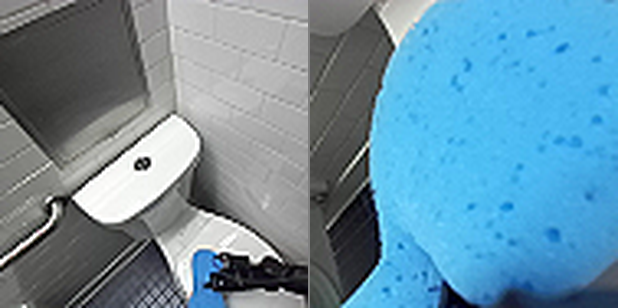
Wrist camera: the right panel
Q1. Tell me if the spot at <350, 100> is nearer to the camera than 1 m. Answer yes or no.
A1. yes

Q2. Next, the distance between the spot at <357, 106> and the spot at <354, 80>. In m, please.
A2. 0.090 m

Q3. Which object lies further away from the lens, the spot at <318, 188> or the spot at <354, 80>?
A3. the spot at <318, 188>

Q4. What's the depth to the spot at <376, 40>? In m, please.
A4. 0.561 m

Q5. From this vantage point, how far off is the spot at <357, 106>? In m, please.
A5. 0.684 m

